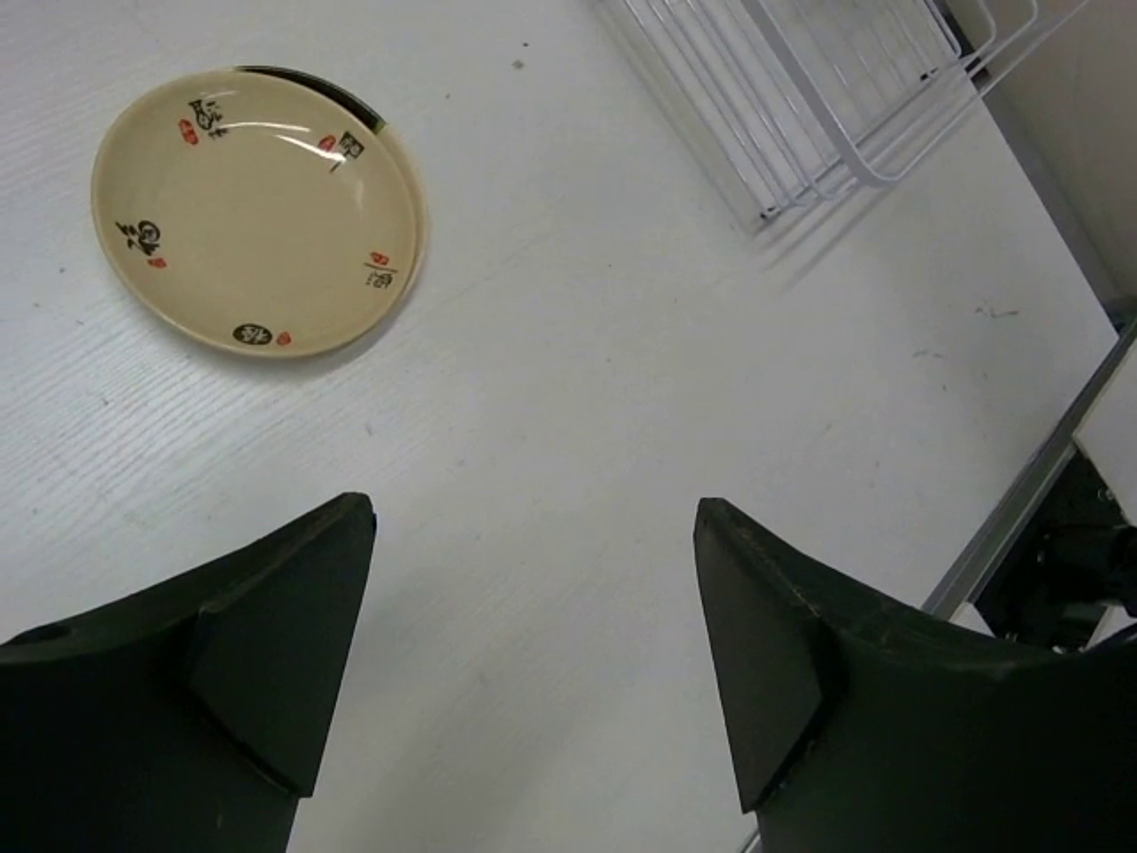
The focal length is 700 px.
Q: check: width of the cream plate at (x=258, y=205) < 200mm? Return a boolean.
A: True
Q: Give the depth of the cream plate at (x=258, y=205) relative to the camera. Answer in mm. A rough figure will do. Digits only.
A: 369
